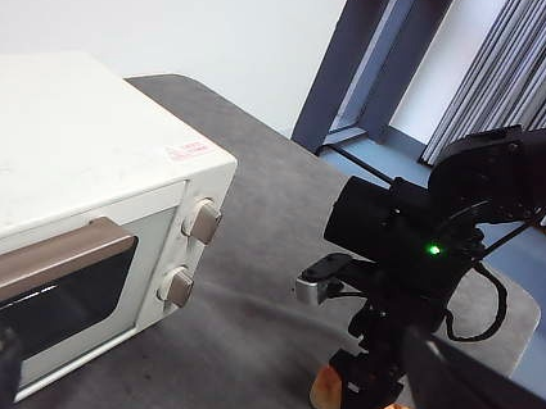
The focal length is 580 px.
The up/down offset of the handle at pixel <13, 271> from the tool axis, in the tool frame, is 7 centimeters down.
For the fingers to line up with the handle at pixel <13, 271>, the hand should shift 11 centimeters left.
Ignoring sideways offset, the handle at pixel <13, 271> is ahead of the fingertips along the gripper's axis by 17 centimeters.
